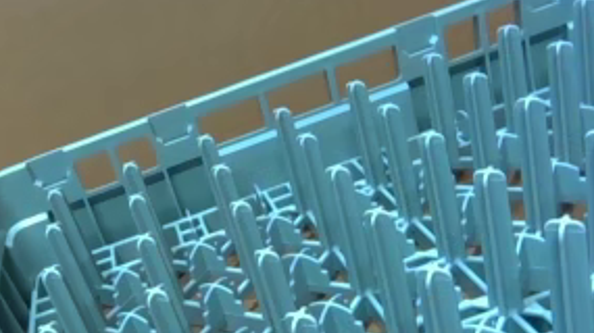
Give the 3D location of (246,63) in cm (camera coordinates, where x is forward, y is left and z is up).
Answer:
(60.5, 4.6, 9.0)

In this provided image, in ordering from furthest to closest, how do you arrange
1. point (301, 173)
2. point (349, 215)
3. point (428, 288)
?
1. point (301, 173)
2. point (349, 215)
3. point (428, 288)

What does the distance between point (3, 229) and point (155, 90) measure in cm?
19.6

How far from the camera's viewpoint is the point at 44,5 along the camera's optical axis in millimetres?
540

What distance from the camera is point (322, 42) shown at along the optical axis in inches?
24.27

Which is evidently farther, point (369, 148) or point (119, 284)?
point (369, 148)

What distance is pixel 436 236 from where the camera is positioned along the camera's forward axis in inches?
16.00

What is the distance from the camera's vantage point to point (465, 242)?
0.41m

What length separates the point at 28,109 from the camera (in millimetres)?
566

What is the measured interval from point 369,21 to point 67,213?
315mm

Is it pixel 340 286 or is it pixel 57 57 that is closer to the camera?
pixel 340 286

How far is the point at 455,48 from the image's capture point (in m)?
0.53

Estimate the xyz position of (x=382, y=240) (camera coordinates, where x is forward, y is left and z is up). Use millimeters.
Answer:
(325, -38, -34)

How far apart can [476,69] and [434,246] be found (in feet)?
0.51

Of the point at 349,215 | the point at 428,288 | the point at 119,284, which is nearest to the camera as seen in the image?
the point at 428,288

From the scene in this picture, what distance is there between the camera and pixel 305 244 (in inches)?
18.20

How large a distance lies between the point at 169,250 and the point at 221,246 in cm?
4.1

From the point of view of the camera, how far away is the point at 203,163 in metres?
0.50

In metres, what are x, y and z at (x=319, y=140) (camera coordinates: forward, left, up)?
(0.499, -0.014, 0.018)

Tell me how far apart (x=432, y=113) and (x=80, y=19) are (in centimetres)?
29.0

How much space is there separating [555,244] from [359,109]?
0.21 meters

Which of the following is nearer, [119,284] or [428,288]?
[428,288]

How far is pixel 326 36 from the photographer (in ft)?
2.02
